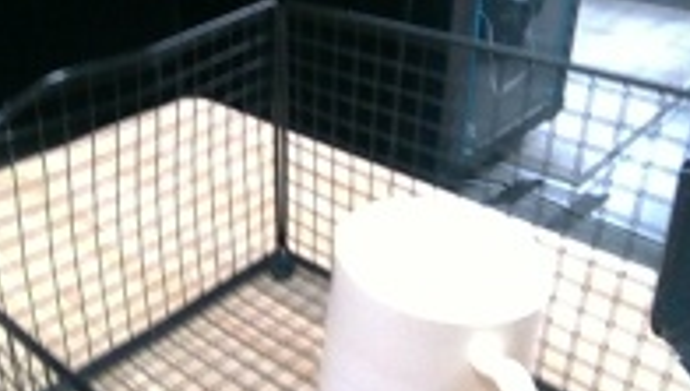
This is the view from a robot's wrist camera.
<question>Estimate the real-world distance between the mug at (427,339) and pixel (279,308). (in cm) Answer in a sentence.</question>
<answer>The mug at (427,339) and pixel (279,308) are 16.8 centimeters apart.</answer>
<question>Estimate the real-world distance between pixel (132,156) and pixel (311,280). (in cm) Answer in a sentence.</question>
<answer>Pixel (132,156) and pixel (311,280) are 21.2 centimeters apart.</answer>
<question>Estimate the real-world distance between pixel (153,262) and pixel (234,234). (in cm) Answer in a sentence.</question>
<answer>Pixel (153,262) and pixel (234,234) are 5.5 centimeters apart.</answer>
<question>Estimate the real-world distance between pixel (396,251) and pixel (614,54). (in cm) Answer in a sentence.</question>
<answer>Pixel (396,251) and pixel (614,54) are 256.5 centimeters apart.</answer>
